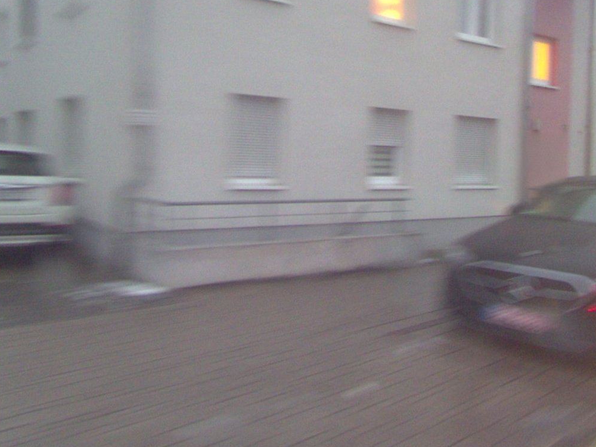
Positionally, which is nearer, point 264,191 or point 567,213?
point 567,213

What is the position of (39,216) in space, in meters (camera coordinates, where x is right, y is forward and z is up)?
(-3.33, 7.40, 0.09)

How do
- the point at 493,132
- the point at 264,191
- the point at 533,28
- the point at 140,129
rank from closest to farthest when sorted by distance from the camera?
1. the point at 140,129
2. the point at 264,191
3. the point at 493,132
4. the point at 533,28

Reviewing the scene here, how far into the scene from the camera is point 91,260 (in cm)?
823

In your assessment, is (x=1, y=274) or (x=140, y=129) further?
(x=140, y=129)

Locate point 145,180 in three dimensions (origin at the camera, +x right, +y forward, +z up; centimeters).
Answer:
(-198, 749, 54)

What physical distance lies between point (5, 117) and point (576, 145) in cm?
1478

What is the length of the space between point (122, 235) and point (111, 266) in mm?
578

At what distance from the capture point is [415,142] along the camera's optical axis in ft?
35.0

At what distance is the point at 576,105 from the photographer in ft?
53.1

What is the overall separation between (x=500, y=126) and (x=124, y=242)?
26.6 feet

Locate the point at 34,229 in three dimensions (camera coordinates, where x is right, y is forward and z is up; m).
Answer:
(-3.40, 7.41, -0.08)

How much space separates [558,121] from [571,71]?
1252mm

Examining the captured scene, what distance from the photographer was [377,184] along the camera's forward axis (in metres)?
10.1

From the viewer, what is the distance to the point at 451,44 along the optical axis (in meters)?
11.0

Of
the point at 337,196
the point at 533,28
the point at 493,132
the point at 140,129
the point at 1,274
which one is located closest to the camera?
the point at 1,274

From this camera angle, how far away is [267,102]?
8.89 metres

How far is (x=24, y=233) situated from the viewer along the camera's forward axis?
7266 mm

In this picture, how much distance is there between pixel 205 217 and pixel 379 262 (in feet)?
8.28

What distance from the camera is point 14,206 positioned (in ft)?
23.8

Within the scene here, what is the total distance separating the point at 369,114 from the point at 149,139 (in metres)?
4.05

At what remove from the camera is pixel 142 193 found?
769cm
